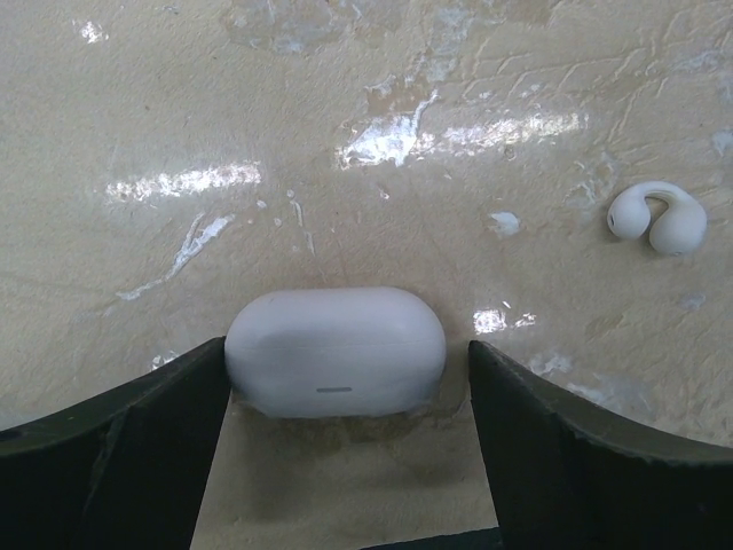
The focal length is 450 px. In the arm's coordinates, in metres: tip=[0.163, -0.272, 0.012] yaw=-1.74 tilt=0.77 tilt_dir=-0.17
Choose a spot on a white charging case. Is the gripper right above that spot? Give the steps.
White charging case: pixel (335, 343)
Spot straight below the gripper: (349, 352)
Offset right in the picture ≈ -0.003 m
Offset up in the picture ≈ 0.008 m
Picture right, in the arm's axes = (cos(yaw), sin(yaw)) = (cos(-1.74), sin(-1.74)) = (-0.168, -0.986)
Picture up, in the arm's axes = (-sin(yaw), cos(yaw)) = (0.986, -0.168)
Move = offset right · picture right + offset up · picture up = -0.003 · (-0.168, -0.986) + 0.008 · (0.986, -0.168) = (0.008, 0.002) m
Goal = tip + move = (0.163, -0.272) + (0.008, 0.002) = (0.171, -0.270) m
Length of the move = √(0.008² + 0.002²) = 0.008 m
Lined up (within 0.02 m)? 0.008 < 0.02, so yes
